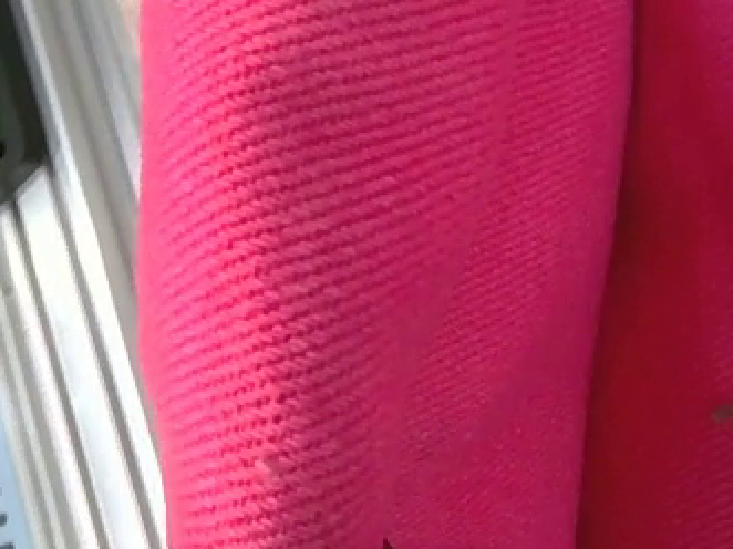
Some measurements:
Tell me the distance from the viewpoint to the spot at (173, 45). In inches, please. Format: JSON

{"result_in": 3.0}

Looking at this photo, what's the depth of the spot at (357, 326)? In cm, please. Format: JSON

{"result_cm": 7.4}

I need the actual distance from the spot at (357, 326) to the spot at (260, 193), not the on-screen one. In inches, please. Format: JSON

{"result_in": 0.5}

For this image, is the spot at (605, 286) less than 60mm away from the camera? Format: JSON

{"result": false}

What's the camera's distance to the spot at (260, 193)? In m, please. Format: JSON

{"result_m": 0.071}

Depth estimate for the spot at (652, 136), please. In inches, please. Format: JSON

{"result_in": 6.1}

